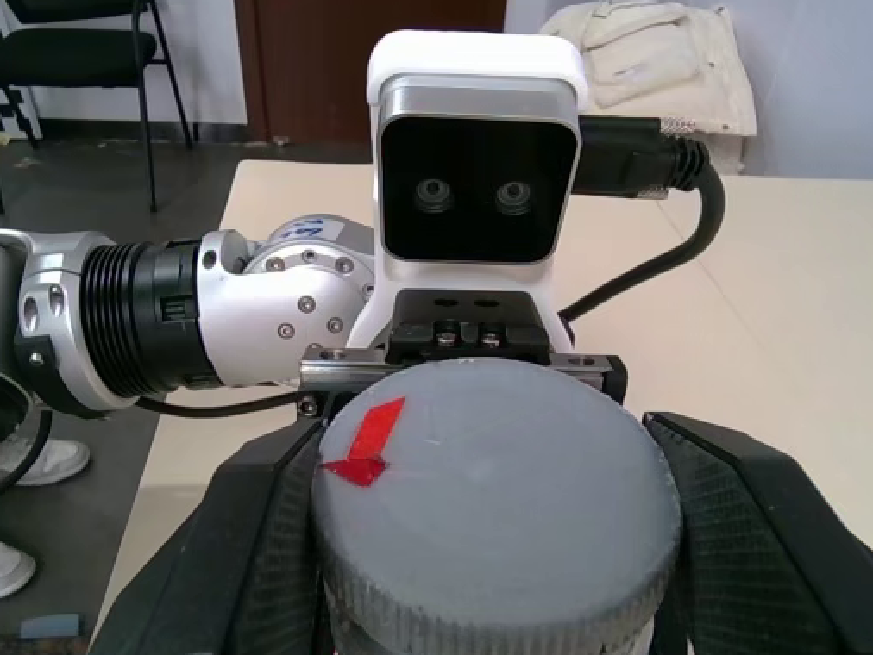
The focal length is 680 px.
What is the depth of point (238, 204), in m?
0.605
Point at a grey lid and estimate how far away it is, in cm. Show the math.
Position in the image: (506, 550)
Edges: (316, 518), (678, 518)
Size in pixels = 678 - 316 = 362 px
Real size ≈ 4.4 cm
Distance = focal length · real size / size in pixels = 680 · 4.4 / 362 = 8.3 cm
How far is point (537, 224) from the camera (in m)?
0.156
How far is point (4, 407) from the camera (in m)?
0.237
